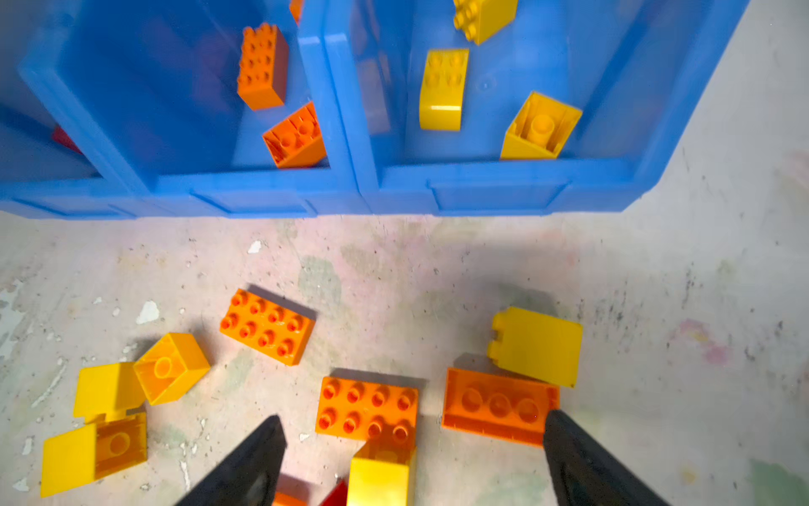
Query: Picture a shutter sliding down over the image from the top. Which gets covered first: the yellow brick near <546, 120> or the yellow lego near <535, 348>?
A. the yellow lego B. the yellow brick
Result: B
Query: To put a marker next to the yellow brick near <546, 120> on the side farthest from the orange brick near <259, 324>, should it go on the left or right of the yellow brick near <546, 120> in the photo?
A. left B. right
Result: B
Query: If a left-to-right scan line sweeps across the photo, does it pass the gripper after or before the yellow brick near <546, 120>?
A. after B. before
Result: B
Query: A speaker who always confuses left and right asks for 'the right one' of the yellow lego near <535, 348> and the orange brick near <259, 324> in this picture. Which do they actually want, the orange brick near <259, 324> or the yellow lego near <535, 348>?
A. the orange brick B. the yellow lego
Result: A
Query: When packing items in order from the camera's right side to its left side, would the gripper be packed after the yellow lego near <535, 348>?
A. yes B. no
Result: A
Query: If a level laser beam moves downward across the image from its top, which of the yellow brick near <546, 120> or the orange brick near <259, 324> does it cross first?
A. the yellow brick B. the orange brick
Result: A
